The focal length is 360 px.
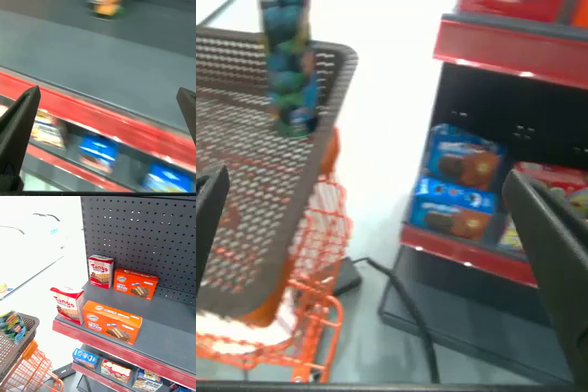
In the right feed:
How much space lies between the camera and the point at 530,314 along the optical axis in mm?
990

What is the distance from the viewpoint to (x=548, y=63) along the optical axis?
0.388 metres

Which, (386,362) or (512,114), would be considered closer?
(512,114)

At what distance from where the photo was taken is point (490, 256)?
69.0 cm

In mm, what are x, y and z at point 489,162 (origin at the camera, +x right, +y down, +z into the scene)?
(177, -61, 697)

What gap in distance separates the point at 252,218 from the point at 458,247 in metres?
0.436

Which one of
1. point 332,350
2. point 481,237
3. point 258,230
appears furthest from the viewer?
point 332,350

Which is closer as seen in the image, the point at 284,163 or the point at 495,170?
the point at 284,163

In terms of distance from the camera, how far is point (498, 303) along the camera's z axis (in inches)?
39.11

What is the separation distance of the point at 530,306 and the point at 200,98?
0.922 meters

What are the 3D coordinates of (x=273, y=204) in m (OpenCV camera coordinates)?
(-0.125, 0.008, 0.366)

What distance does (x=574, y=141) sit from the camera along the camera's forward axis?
70.6cm

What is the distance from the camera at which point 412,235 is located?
0.698 m

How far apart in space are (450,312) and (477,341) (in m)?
0.093

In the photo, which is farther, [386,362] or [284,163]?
[386,362]

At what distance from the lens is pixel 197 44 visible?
438mm

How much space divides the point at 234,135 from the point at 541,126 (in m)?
0.545

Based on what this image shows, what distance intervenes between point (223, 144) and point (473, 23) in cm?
30.9

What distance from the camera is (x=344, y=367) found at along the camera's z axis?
2.979 ft

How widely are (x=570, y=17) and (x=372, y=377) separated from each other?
86.0cm

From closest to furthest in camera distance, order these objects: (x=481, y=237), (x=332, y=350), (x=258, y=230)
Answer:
(x=258, y=230) < (x=481, y=237) < (x=332, y=350)

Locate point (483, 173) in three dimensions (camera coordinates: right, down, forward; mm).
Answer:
(170, -43, 716)

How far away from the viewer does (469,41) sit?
39.2 centimetres
